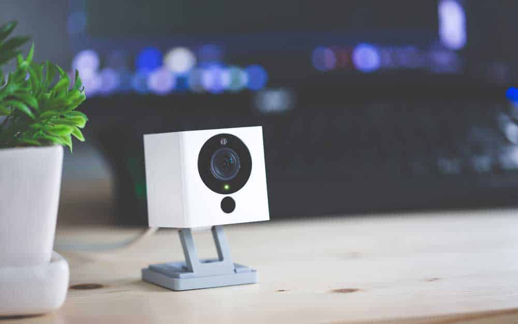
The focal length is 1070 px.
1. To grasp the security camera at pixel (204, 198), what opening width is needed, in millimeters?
55 millimeters
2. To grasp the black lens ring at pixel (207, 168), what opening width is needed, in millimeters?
28 millimeters
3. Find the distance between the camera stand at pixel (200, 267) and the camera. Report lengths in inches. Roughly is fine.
19 inches
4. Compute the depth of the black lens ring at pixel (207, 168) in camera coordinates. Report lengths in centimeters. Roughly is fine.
49 centimeters
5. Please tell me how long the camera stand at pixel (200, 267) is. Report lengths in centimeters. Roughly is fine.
5 centimeters
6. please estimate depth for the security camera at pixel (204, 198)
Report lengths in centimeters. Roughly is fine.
48 centimeters
